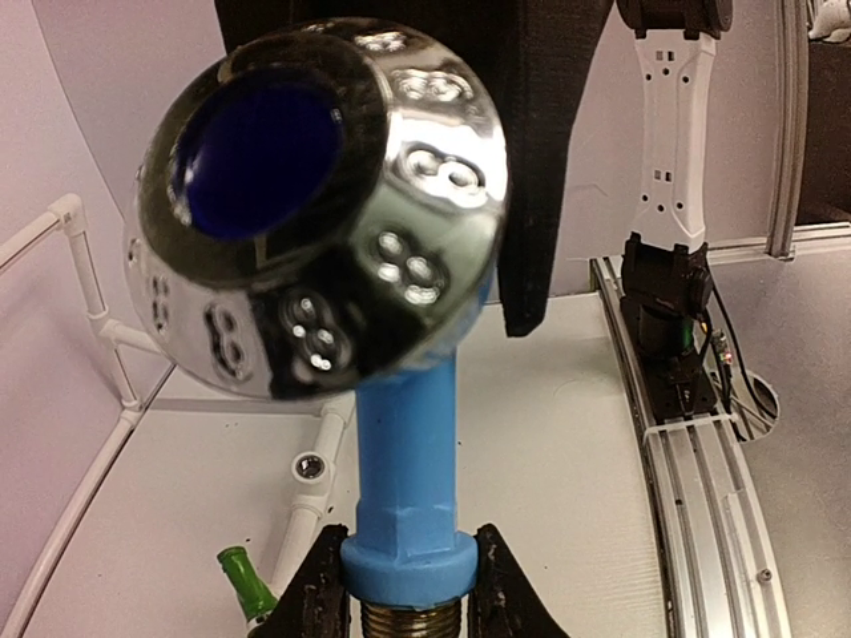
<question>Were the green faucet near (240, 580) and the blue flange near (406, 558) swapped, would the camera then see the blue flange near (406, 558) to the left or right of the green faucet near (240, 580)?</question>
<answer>Left.</answer>
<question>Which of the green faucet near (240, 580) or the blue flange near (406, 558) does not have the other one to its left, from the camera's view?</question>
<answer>The green faucet.</answer>
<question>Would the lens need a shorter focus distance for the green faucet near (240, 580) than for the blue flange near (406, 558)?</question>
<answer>No.</answer>
